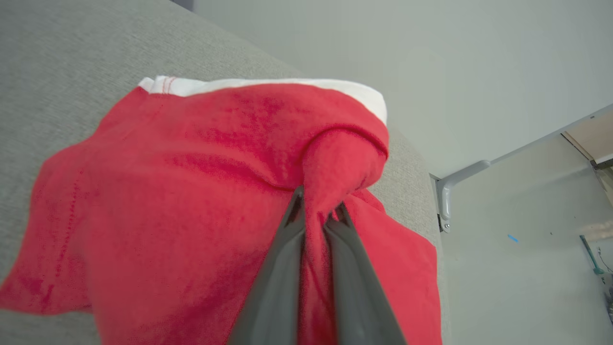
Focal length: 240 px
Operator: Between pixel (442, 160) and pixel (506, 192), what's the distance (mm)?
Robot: 1005 mm or so.
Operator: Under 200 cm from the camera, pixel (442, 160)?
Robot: Yep
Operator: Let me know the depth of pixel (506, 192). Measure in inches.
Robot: It's roughly 54.9 in from the lens.
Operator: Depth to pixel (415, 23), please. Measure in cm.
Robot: Around 46.7 cm.
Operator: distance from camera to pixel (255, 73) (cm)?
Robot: Around 23.9 cm.
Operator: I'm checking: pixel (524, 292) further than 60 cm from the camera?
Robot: Yep
